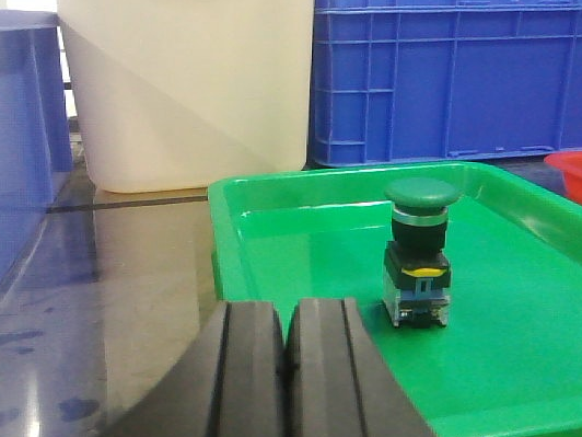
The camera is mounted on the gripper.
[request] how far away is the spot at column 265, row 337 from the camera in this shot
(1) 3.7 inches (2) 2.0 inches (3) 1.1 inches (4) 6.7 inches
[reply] (1) 3.7 inches
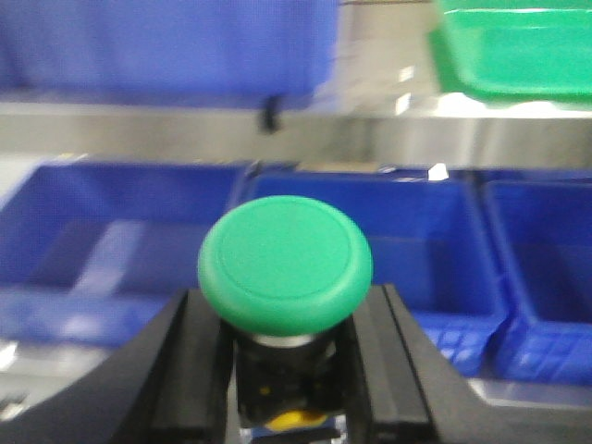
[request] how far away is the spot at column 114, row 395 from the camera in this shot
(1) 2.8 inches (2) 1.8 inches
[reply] (1) 2.8 inches
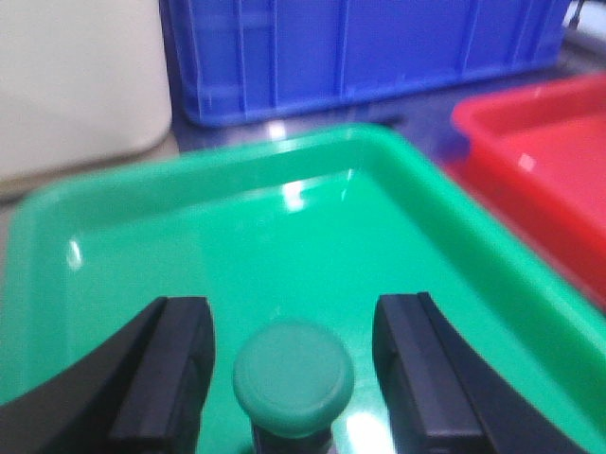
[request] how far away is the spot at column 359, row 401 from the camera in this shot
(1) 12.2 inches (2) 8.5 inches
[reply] (2) 8.5 inches
